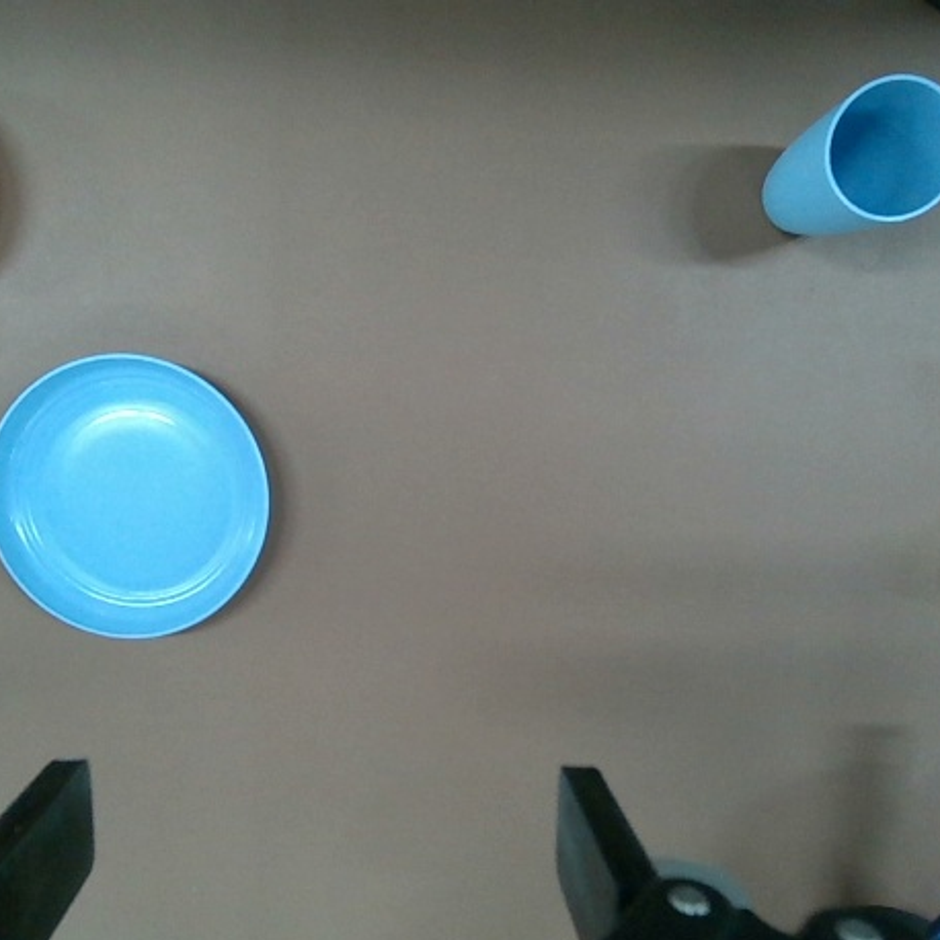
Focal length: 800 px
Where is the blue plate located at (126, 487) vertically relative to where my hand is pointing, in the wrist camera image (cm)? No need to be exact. Move 2 centimeters up.
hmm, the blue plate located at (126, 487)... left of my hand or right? Left, as far as I can tell.
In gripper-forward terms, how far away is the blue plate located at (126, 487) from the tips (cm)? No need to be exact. Still 41 centimeters.
